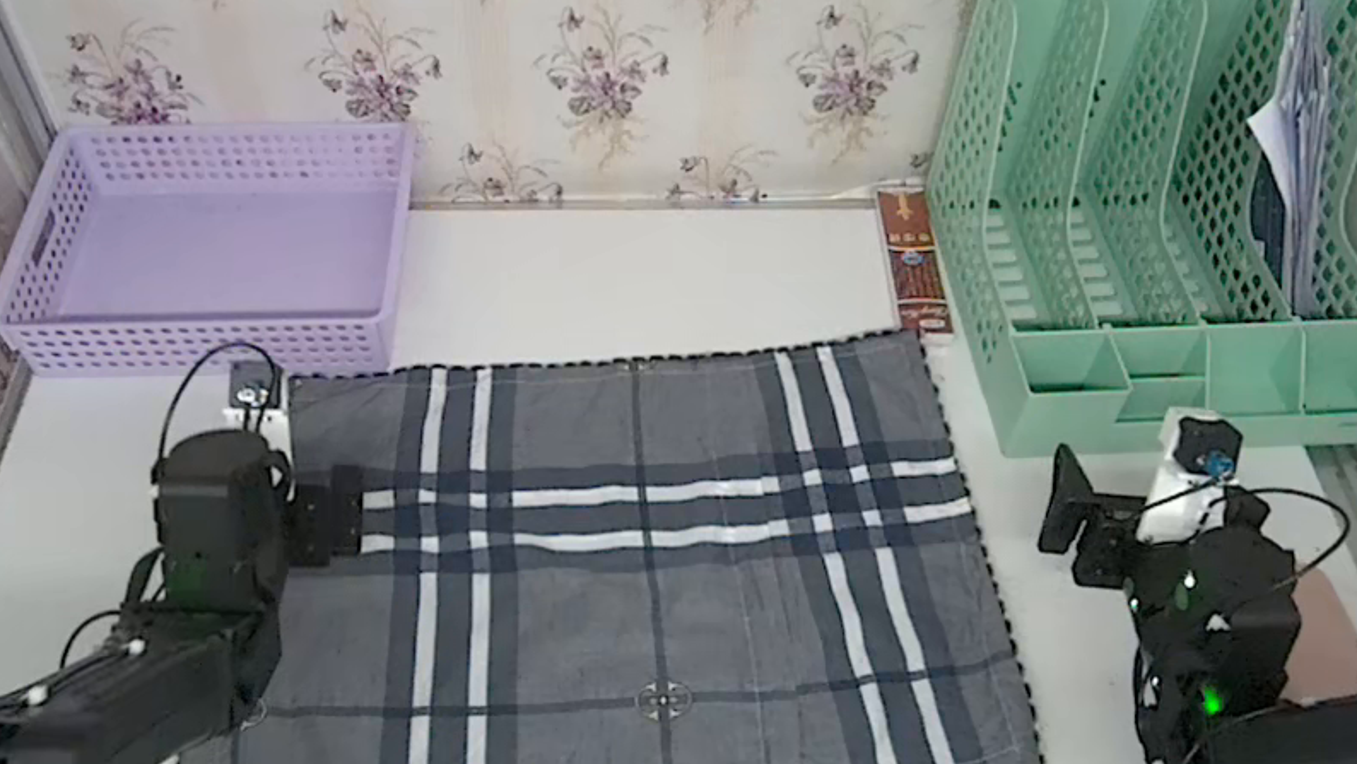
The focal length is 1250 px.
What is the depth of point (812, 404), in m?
1.09
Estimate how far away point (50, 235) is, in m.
1.14
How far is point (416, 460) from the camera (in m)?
1.04
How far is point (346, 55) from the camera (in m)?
1.14
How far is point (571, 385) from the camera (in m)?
1.09
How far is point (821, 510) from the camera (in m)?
1.01
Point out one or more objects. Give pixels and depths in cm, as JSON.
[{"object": "white papers in organizer", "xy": [1286, 135], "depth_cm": 93.6}, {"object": "green plastic file organizer", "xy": [1166, 192], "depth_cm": 109.0}]
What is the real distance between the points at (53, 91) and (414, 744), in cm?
69.6
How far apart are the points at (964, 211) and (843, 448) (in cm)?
26.0
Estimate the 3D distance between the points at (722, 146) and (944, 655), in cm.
53.7
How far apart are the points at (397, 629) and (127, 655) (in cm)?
35.9
